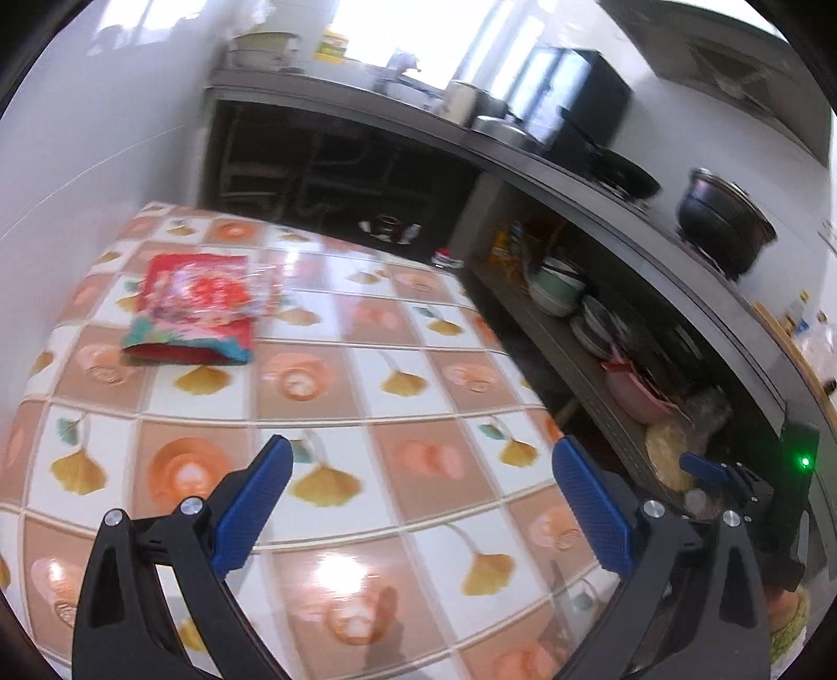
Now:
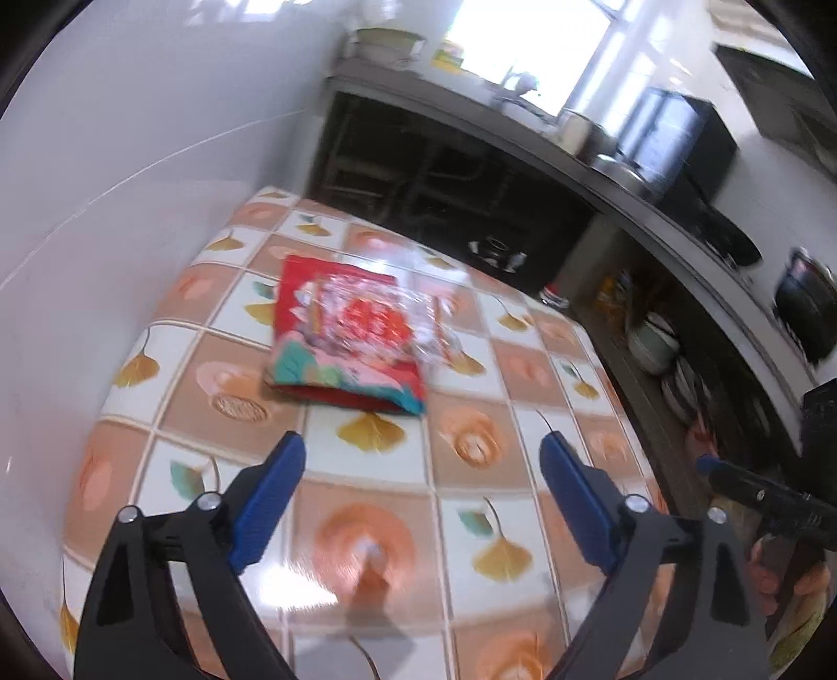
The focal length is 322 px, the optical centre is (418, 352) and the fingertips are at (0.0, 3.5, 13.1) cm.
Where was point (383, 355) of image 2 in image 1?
[217, 317]
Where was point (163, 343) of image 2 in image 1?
[58, 339]
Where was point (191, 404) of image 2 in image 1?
[73, 377]
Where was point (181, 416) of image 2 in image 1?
[67, 386]
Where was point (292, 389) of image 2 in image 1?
[138, 352]
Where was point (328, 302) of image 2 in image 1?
[177, 284]
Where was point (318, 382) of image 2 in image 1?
[152, 342]
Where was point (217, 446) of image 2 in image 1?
[89, 403]
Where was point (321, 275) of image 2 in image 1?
[178, 265]
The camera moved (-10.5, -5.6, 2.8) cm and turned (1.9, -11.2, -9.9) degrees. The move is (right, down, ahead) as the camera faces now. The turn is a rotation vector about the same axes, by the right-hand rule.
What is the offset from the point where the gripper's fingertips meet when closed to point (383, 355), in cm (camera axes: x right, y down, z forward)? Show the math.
Match in image 1: (217, 317)
Lens distortion: too large to triangulate
Estimated depth ≈ 28.8 cm
Right of the camera = (x - centre x) * depth / focal length = (383 - 418) * 28.8 / 322 = -3.1 cm
Down from the camera = (y - centre y) * depth / focal length = (355 - 352) * 28.8 / 322 = 0.3 cm
Offset = (right, down, depth) - fingertips = (-3.1, 0.3, 28.8) - (0.0, 3.5, 13.1) = (-3.1, -3.2, 15.7) cm
If I closed now, would that point be between the fingertips? no
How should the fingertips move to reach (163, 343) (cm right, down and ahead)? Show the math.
Match in image 1: (58, 339)
Lens distortion: too large to triangulate
Estimated depth ≈ 19.5 cm
Right of the camera ≈ -20.1 cm
Down from the camera ≈ -0.7 cm
Offset = (right, down, depth) - fingertips = (-20.1, -0.7, 19.5) - (0.0, 3.5, 13.1) = (-20.1, -4.2, 6.4) cm
If I closed now, would that point be between the fingertips? no
